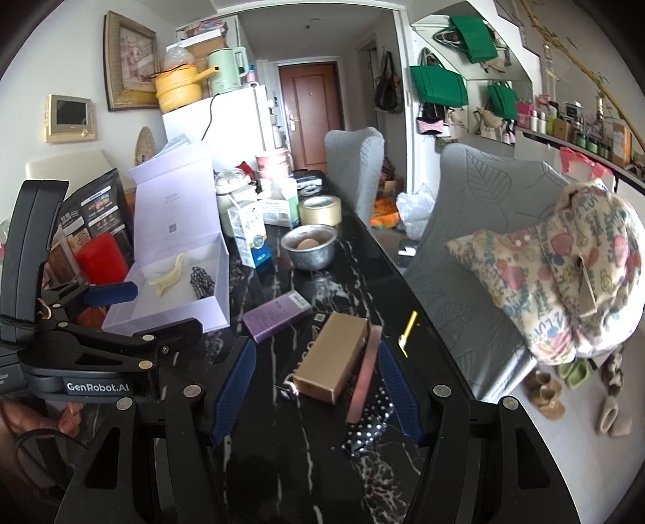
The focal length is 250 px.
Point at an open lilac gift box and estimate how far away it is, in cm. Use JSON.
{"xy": [177, 294], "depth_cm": 42.2}
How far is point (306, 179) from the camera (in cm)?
86.2
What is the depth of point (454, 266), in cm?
45.5
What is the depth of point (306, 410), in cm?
23.5
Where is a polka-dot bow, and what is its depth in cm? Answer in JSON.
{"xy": [372, 418], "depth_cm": 19.2}
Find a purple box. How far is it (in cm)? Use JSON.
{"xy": [276, 317], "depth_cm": 33.3}
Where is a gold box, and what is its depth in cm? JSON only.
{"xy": [333, 357], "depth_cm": 24.5}
